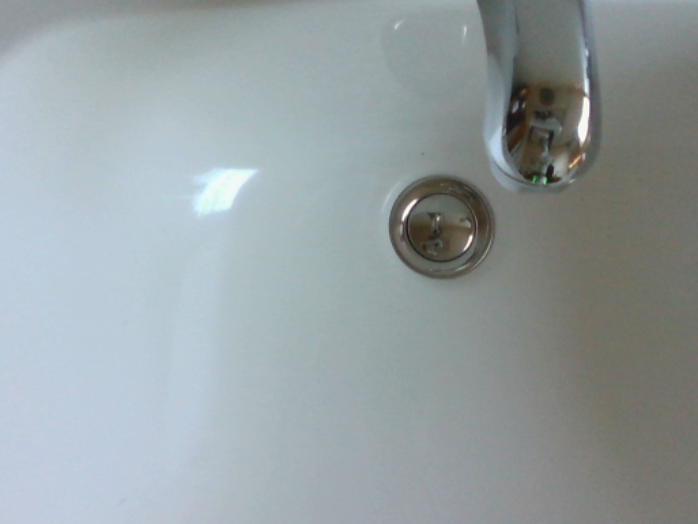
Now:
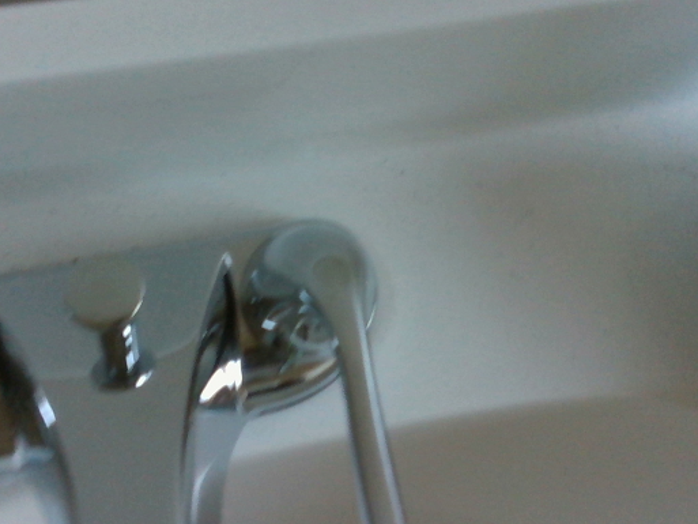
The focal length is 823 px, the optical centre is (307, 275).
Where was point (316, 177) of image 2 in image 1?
out of view
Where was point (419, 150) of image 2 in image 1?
out of view
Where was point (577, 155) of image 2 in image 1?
out of view
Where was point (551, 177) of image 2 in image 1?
out of view
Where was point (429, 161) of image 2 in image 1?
out of view
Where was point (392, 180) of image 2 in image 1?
out of view
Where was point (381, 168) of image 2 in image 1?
out of view
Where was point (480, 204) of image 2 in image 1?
out of view
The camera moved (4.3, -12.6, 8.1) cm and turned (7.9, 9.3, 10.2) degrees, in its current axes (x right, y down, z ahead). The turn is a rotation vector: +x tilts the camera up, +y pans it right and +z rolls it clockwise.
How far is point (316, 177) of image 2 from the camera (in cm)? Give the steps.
Same point in image 1: out of view, so can't triangulate
Depth ≈ 26.8 cm
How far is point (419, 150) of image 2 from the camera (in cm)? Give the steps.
Same point in image 1: out of view, so can't triangulate
Depth ≈ 27.4 cm
